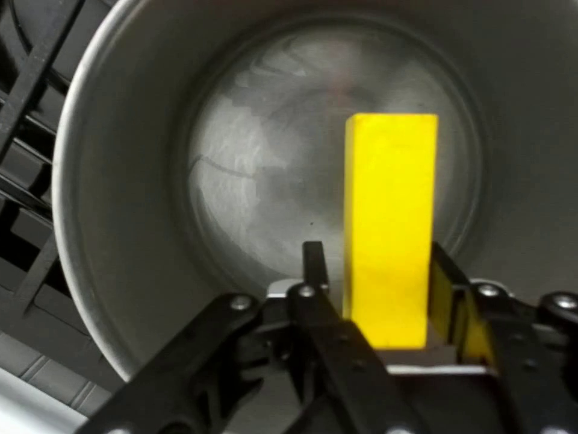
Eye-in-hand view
- Range to the surface at [40, 97]?
- 240mm.
- The yellow block at [390, 210] — depth?
- 151mm.
- Camera-wise, the surface at [1, 135] or the silver pot at [126, 181], which is closer?
- The silver pot at [126, 181].
- Let me know the depth of the surface at [471, 118].
- 217mm.
- How far from the camera would you say the surface at [421, 175] is?
- 149mm.
- Tell me by how much the surface at [492, 232] is farther from the camera than the surface at [434, 269].
- 70mm.
- The surface at [244, 143] is how far from the camera?
- 224mm.
